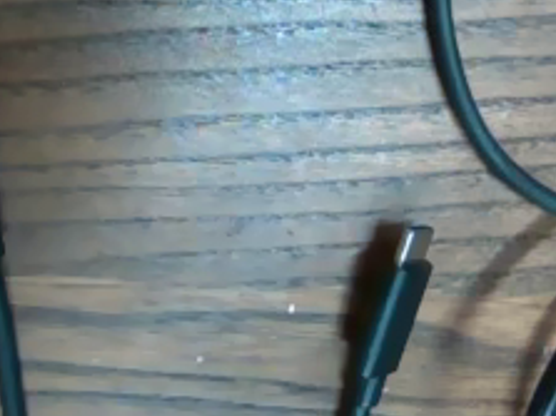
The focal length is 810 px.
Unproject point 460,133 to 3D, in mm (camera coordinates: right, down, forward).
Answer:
(34, -14, 153)

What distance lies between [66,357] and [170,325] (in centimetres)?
2.0

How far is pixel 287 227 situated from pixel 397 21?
0.042 metres

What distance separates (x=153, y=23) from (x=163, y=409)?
0.231ft

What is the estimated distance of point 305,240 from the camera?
0.494 feet

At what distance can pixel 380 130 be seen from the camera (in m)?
0.150

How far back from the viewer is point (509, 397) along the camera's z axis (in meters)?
0.165

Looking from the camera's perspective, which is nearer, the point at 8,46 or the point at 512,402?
the point at 8,46

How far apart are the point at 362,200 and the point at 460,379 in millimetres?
43

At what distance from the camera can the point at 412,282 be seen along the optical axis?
149 mm

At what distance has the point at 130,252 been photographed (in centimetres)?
14.5

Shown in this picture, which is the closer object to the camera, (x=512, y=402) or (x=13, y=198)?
(x=13, y=198)

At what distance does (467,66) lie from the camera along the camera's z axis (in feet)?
0.496

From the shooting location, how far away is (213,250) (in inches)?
5.81

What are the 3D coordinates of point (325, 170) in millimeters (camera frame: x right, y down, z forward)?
(9, -7, 149)

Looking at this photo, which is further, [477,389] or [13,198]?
[477,389]

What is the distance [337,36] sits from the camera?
145mm

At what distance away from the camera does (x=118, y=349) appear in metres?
0.147

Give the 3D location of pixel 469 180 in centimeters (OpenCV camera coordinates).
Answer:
(3.7, -0.5, 15.5)

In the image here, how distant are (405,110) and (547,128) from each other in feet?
0.096
